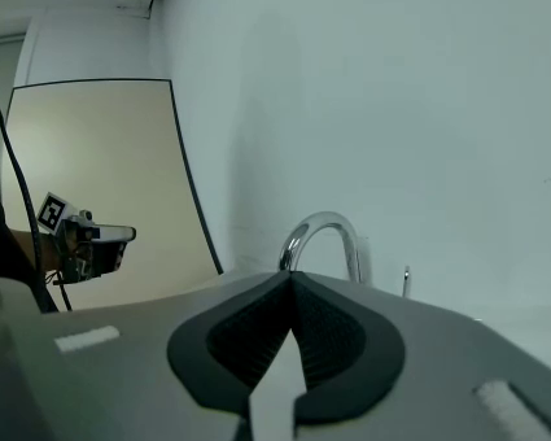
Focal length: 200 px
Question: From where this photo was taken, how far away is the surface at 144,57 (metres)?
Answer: It's about 1.046m away.

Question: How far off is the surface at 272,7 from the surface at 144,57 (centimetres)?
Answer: roughly 144.0cm

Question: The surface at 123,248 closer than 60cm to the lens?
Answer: Yes.

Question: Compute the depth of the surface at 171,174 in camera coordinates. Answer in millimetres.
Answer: 899mm, roughly.

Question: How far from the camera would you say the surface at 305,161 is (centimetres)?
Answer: That's 40.9cm.

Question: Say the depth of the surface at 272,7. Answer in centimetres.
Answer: It's roughly 30.9cm from the lens.

